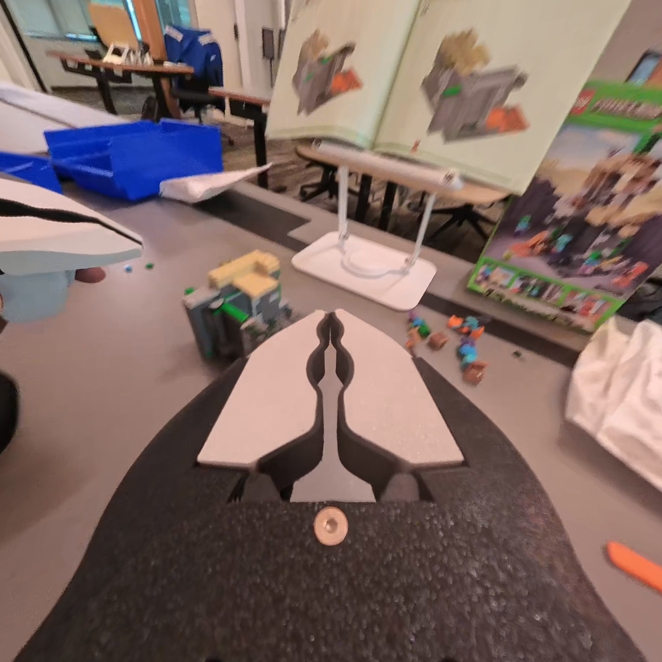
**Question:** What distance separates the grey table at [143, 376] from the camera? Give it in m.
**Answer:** 0.296 metres

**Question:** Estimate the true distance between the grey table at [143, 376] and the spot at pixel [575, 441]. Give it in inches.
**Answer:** 18.0 inches

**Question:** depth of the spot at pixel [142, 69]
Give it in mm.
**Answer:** 2377 millimetres

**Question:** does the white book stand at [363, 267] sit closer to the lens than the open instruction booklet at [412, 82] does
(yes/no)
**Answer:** No

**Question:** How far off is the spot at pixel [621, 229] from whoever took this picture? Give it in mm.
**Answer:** 344 millimetres

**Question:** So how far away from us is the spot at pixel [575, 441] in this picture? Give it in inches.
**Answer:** 11.3 inches

